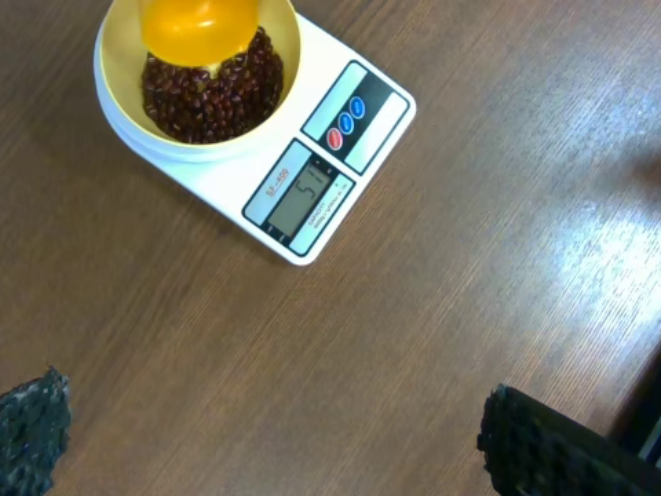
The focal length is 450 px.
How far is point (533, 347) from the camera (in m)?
0.33
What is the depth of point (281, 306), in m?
0.33
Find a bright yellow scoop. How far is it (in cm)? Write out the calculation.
Position in the image: (197, 32)
Edge pixels: (142, 33), (254, 33)
Span in pixels = 254 - 142 = 112 px
Physical span ≈ 5.5 cm
Depth = focal length * physical span / span in pixels = 450 * 5.5 / 112 = 22.1 cm
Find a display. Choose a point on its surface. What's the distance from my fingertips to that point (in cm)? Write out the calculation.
Where the fingertips would meet: at (278, 407), depth ≈ 9.5 cm
Display: at (302, 197), depth ≈ 31.9 cm
Ahead = object depth - fingertip depth = 31.9 - 9.5 = 22.4 cm
Right of the fingertips ≈ 1.5 cm
Down from the fingertips ≈ -7.0 cm
Distance = sqrt(ahead^2 + right^2 + down^2) = sqrt(22.4^2 + 1.5^2 + (-7.0)^2) = 23.5 cm
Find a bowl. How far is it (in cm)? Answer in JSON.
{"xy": [121, 50], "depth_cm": 28.1}
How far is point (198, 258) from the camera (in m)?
0.33
